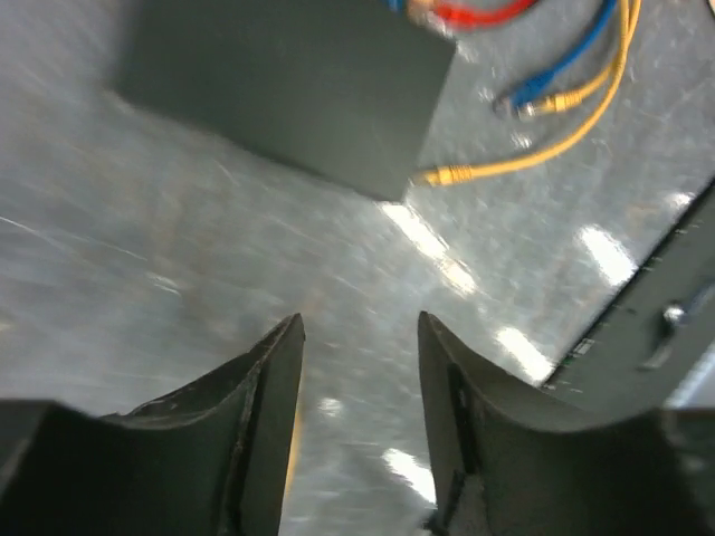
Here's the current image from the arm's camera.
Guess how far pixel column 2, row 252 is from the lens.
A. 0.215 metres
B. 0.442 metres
A. 0.215 metres

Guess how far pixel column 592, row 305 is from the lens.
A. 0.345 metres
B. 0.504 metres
A. 0.345 metres

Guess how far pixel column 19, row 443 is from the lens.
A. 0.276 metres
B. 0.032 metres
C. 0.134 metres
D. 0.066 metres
B. 0.032 metres

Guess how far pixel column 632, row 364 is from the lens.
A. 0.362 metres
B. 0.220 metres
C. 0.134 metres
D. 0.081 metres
A. 0.362 metres

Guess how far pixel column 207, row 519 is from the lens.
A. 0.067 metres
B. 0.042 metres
A. 0.067 metres

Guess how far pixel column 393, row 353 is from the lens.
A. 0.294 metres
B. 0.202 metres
A. 0.294 metres

